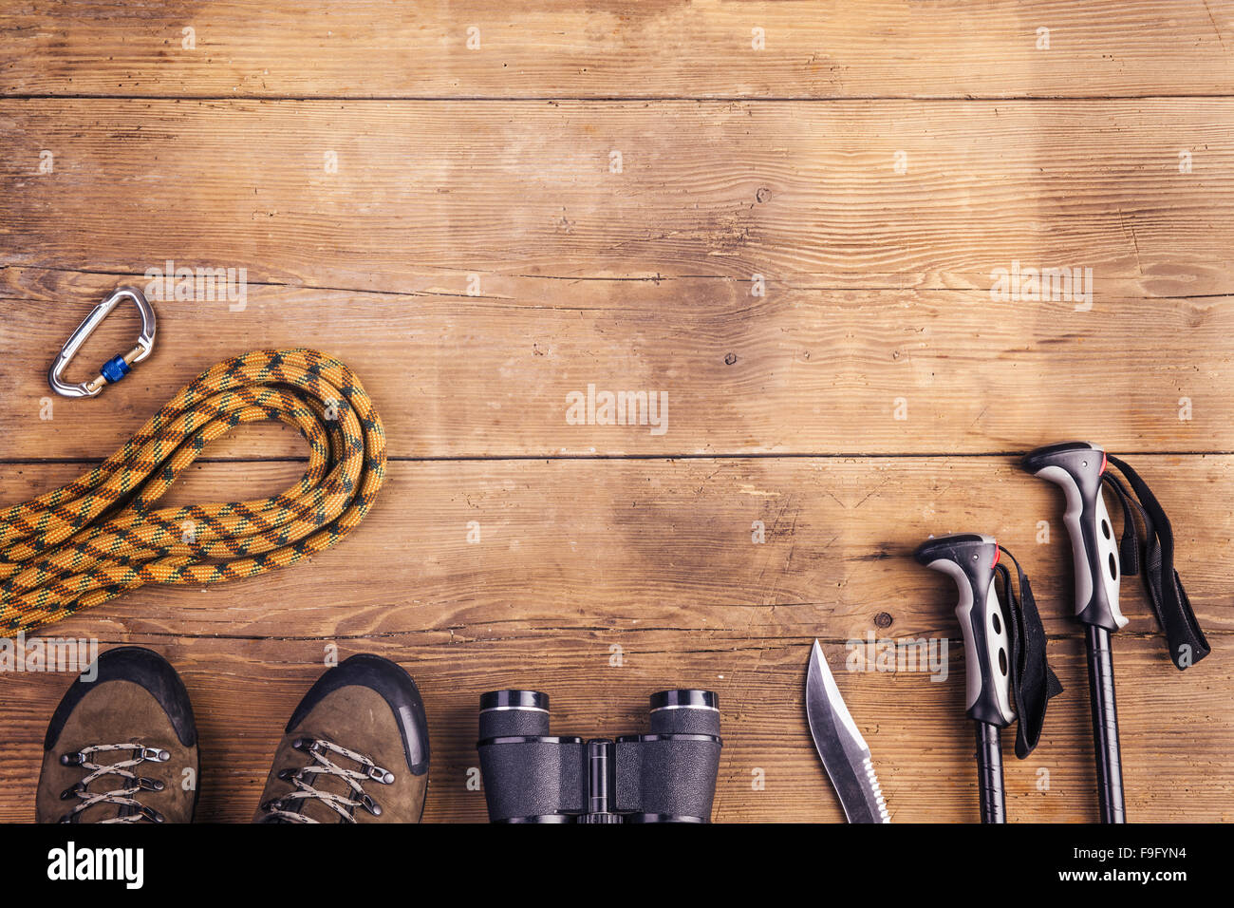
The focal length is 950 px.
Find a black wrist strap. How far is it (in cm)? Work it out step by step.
Location: (1027, 657)
Edges: (1015, 556), (1032, 751)
Size in the image = √((1032 - 1015)² + (751 - 556)²) = 196 px
Real size ≈ 15.2 cm
Depth = focal length · real size / size in the image = 950 · 15.2 / 196 = 73.7 cm
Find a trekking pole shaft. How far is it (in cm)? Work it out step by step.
Location: (1105, 726)
Edges: (1093, 624), (1114, 822)
Size in the image = √((1114 - 1093)² + (822 - 624)²) = 199 px
Real size ≈ 15.3 cm
Depth = focal length · real size / size in the image = 950 · 15.3 / 199 = 73.0 cm
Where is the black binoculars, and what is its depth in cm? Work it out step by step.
Location: (600, 763)
Edges: (481, 765), (719, 763)
Size in the image = √((719 - 481)² + (765 - 763)²) = 238 px
Real size ≈ 17.5 cm
Depth = focal length · real size / size in the image = 950 · 17.5 / 238 = 69.9 cm
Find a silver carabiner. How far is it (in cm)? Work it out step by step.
Location: (112, 364)
Edges: (58, 393), (147, 302)
Size in the image = √((147 - 58)² + (393 - 302)²) = 127 px
Real size ≈ 10.2 cm
Depth = focal length · real size / size in the image = 950 · 10.2 / 127 = 76.3 cm
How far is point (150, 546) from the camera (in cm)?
72.7
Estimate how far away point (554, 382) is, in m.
0.779
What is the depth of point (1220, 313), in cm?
79.6
